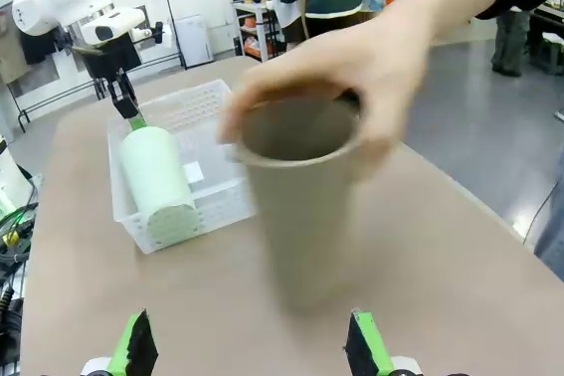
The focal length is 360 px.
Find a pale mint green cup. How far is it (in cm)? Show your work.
Position in the image: (158, 177)
Edges: (131, 194), (185, 177)
Size in the image = √((185 − 131)² + (194 − 177)²) = 57 px
Actual size ≈ 7.0 cm
Distance from the camera = focal length × actual size / size in the image = 360 × 7.0 / 57 = 44.2 cm
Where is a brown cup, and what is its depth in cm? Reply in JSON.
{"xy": [301, 214], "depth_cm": 23.0}
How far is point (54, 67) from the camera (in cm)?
326.4
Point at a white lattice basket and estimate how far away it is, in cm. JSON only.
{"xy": [203, 104], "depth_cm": 61.6}
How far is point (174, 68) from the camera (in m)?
3.764
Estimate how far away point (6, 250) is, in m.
0.713
